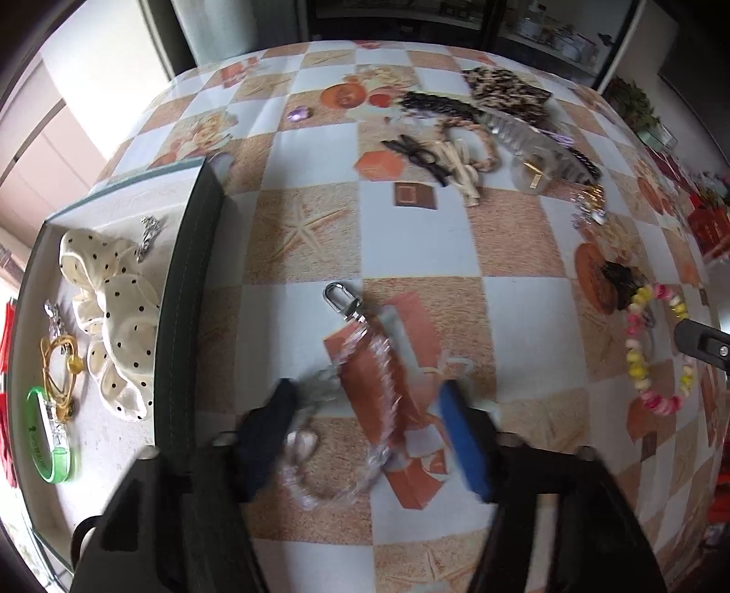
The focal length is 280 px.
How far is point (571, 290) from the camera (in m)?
0.14
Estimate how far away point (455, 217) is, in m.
0.15
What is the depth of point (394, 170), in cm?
16.3
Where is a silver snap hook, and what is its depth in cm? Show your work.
Location: (336, 293)
Edge pixels: (326, 286), (365, 320)
Size in the image = √((365 - 326)² + (320 - 286)²) = 52 px
Actual size ≈ 2.6 cm
Distance = focal length × actual size / size in the image = 280 × 2.6 / 52 = 14.0 cm
